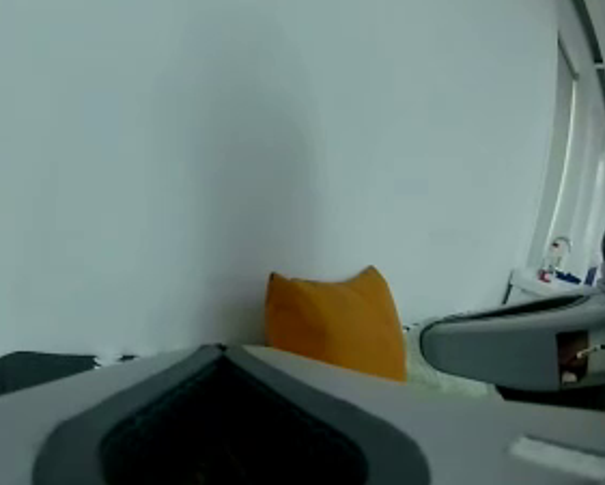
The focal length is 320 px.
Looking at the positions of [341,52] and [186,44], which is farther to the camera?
[341,52]

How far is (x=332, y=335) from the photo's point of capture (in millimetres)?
531

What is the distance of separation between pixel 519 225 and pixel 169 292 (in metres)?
1.603

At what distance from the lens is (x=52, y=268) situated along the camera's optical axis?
38.7 cm

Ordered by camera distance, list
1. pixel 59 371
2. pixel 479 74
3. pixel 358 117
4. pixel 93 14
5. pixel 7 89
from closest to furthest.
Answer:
pixel 7 89, pixel 93 14, pixel 59 371, pixel 358 117, pixel 479 74

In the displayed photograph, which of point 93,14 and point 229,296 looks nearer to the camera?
point 93,14

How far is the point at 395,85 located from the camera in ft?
2.386

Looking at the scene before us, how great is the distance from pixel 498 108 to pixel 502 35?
303mm

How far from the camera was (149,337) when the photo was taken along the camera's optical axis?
0.517 meters

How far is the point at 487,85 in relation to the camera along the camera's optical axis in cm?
102.6

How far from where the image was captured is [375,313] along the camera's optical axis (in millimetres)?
652

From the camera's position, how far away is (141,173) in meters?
0.433

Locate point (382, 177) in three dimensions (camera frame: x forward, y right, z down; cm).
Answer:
(77.2, 19.2, -14.9)

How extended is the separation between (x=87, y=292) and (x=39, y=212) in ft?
0.476

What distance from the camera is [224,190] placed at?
0.531 m

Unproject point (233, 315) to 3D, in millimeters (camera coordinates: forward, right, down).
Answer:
(614, -128, 143)

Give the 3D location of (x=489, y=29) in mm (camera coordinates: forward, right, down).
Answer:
(993, 721, -725)

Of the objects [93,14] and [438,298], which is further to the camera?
[438,298]

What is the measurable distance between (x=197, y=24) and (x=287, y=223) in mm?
394

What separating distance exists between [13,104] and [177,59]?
25.2 centimetres

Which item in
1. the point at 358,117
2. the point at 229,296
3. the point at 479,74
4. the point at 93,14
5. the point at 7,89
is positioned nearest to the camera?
the point at 7,89

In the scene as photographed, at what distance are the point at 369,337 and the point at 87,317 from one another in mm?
483

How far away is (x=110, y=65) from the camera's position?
35.8cm
